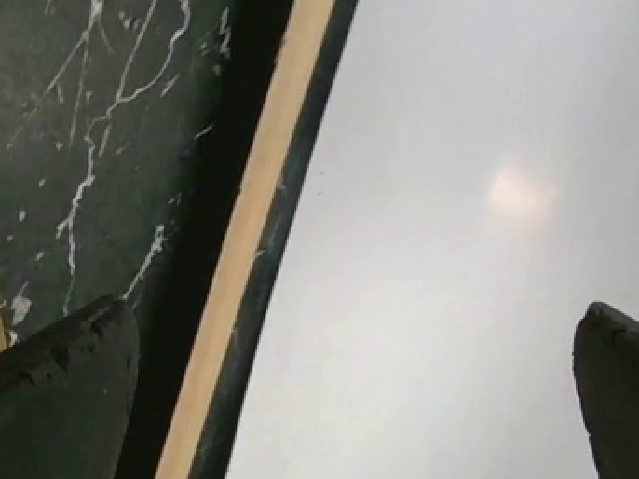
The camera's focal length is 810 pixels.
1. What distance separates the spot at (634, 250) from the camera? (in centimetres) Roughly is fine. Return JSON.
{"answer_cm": 36}
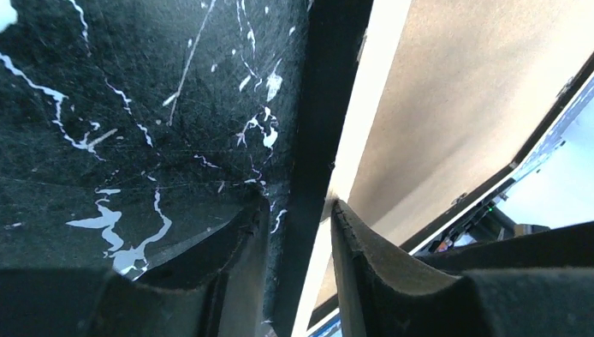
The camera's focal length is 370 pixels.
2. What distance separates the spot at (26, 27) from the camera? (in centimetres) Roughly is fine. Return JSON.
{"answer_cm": 6}
